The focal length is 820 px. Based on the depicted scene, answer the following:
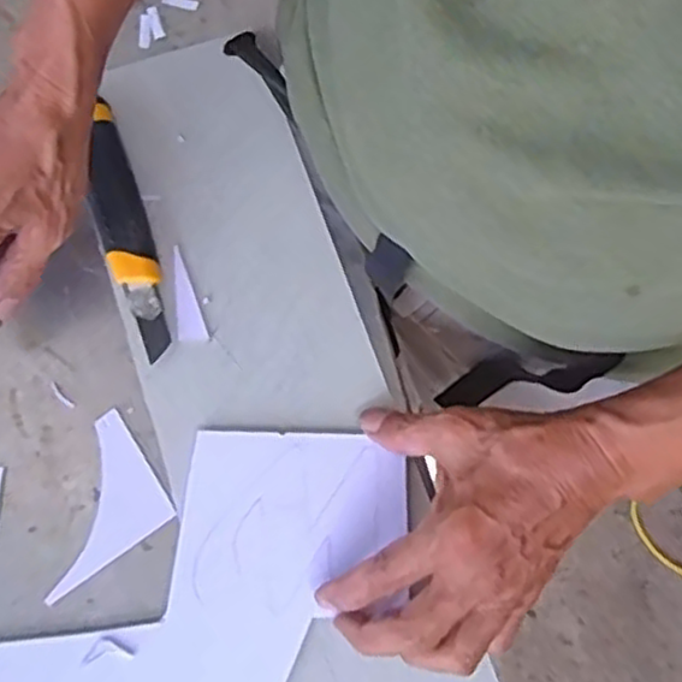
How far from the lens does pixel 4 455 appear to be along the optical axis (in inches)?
18.84

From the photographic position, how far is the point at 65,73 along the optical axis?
376 millimetres

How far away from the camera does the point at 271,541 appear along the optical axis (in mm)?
475

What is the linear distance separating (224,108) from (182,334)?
0.153m

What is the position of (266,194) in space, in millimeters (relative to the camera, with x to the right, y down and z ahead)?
(-48, -95, 515)

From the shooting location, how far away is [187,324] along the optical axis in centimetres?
49.2

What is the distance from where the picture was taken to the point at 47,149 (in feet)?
1.267

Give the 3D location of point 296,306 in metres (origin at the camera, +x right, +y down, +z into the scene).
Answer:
(-0.028, -0.023, 0.505)

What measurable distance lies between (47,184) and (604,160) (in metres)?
0.261

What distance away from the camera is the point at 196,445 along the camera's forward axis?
0.481m

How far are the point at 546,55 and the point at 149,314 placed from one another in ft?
0.960

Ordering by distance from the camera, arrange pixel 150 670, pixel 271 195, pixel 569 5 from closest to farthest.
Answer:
pixel 569 5 → pixel 150 670 → pixel 271 195

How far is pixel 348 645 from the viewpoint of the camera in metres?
0.475

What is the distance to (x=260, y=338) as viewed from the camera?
0.500 meters

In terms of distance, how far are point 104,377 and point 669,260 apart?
32.1 cm

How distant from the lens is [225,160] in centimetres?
51.5

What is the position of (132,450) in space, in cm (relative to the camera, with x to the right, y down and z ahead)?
(-12.2, 6.2, 48.4)

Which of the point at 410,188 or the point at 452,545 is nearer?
the point at 410,188

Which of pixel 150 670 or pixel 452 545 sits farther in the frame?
pixel 150 670

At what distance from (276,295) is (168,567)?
166 millimetres

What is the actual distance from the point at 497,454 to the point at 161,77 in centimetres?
31.2

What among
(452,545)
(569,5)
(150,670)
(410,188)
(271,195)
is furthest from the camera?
(271,195)

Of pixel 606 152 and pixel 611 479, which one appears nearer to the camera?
pixel 606 152
